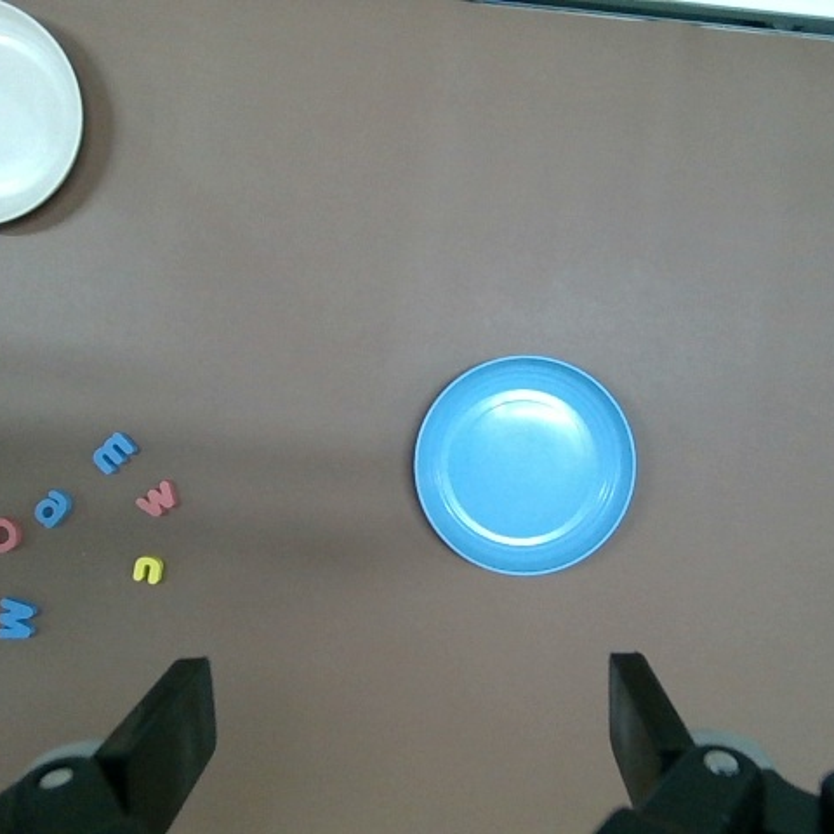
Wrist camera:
<question>Before I do anything, I need to know how wide the blue plate is.
a) 690 mm
b) 198 mm
c) 370 mm</question>
<answer>b</answer>
<question>I'd like the distance from the camera to the blue plate.
a) 60 mm
b) 620 mm
c) 130 mm
d) 284 mm</question>
<answer>b</answer>
